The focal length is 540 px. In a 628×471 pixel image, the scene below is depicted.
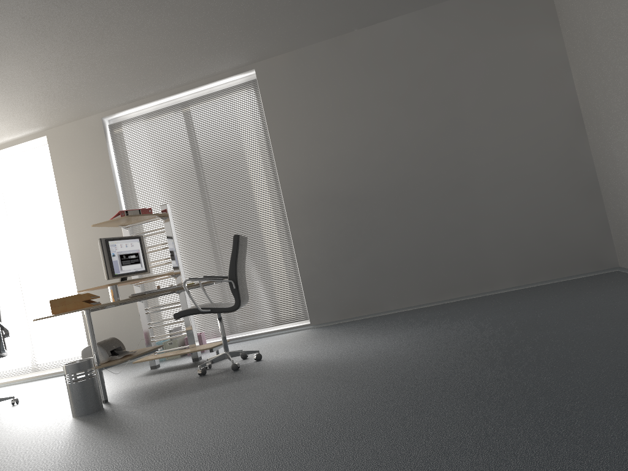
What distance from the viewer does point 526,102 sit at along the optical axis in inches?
210

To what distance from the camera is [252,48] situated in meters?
5.62

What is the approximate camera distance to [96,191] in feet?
21.5

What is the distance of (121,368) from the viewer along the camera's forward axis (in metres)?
6.03

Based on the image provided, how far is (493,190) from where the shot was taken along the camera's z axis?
5.42 metres

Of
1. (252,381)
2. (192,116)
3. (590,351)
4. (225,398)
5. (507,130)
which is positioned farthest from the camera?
(192,116)

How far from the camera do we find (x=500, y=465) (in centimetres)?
160

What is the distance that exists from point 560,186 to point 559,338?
273 centimetres

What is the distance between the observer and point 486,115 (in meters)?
5.44

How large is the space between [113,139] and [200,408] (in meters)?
4.35

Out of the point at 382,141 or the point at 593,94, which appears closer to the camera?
the point at 593,94

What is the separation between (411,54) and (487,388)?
13.5ft

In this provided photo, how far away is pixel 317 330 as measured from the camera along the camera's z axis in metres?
5.58

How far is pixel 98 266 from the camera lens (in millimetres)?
6546

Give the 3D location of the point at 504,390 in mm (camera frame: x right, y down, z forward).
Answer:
(803, 653, 2293)

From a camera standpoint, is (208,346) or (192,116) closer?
(208,346)

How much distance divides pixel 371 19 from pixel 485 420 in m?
4.59

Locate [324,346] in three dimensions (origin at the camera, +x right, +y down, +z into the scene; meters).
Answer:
(0.09, 0.92, 4.50)

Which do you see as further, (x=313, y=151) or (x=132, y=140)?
(x=132, y=140)

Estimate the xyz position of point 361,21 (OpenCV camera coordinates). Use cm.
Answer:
(48, -219, 555)

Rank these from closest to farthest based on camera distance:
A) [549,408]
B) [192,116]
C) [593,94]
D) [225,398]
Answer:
[549,408] < [225,398] < [593,94] < [192,116]

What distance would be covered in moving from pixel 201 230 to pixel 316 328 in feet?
5.78

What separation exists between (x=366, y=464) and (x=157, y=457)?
108 cm
